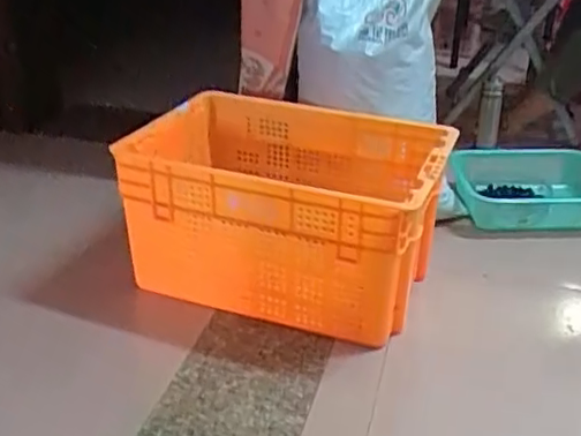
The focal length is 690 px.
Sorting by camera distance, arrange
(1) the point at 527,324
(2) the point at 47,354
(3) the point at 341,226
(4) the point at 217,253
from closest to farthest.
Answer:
(3) the point at 341,226, (4) the point at 217,253, (2) the point at 47,354, (1) the point at 527,324

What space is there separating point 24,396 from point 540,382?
1.234m

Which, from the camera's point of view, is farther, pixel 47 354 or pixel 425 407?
pixel 425 407

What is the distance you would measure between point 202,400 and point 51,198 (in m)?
0.893

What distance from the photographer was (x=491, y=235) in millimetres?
1761

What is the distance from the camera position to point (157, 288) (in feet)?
4.710

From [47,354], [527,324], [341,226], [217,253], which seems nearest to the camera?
[341,226]

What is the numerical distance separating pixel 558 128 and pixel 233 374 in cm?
151.6

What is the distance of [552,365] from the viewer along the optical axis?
5.569ft

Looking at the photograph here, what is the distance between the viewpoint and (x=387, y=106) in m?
1.601

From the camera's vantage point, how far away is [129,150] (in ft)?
4.217

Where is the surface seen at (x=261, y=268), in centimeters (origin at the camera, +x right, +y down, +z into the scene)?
(-5.6, 9.6, 131.6)

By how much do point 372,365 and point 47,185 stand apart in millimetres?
1034

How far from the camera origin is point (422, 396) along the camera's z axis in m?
1.842

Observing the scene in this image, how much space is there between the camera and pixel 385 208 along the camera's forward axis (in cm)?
113.0

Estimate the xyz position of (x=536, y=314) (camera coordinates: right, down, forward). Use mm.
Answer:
(607, 238, 1673)

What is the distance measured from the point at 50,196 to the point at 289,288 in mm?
855

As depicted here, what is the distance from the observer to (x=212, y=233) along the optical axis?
131.4cm

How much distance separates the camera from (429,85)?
5.192 ft

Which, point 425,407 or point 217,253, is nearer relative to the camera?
point 217,253

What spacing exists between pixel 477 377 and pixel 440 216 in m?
0.440

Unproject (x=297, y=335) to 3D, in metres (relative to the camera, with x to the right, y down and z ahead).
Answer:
(0.015, 0.232, 1.363)

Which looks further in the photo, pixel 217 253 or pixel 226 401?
pixel 217 253
